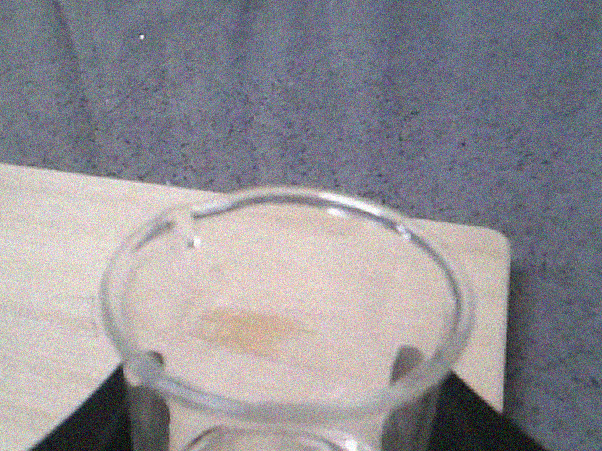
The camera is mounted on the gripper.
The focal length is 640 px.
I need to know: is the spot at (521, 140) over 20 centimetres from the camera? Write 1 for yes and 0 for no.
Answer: 1
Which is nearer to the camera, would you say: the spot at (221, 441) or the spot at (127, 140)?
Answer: The spot at (221, 441) sits closer.
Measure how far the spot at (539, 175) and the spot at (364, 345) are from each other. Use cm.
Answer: Looks like 16.1 centimetres.
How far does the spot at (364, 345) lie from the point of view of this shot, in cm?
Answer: The spot at (364, 345) sits about 16.1 centimetres away.
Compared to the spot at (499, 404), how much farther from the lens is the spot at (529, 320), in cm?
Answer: Close to 4.7 centimetres.
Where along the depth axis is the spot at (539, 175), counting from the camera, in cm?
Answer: Roughly 28.5 centimetres.
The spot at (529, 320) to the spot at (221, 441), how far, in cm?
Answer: Approximately 13.1 centimetres.
